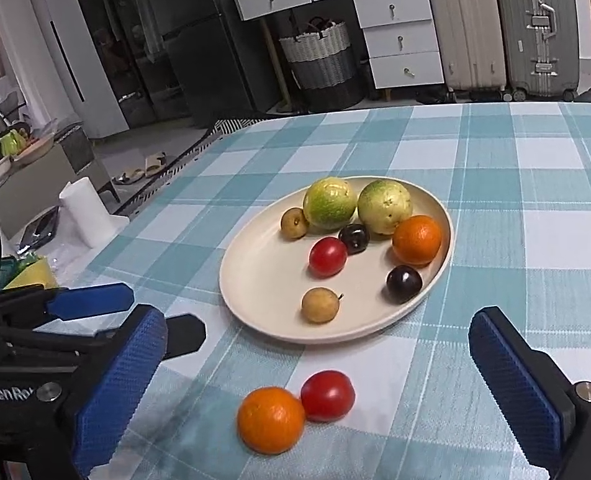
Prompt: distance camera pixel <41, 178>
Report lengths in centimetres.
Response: approximately 108.0cm

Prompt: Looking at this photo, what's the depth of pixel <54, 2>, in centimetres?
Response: approximately 219.6cm

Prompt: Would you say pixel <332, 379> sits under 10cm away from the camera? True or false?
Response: false

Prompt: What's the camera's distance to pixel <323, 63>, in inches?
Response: approximately 67.2in

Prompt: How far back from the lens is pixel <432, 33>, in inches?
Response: approximately 55.2in

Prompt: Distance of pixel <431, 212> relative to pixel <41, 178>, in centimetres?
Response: approximately 126.1cm

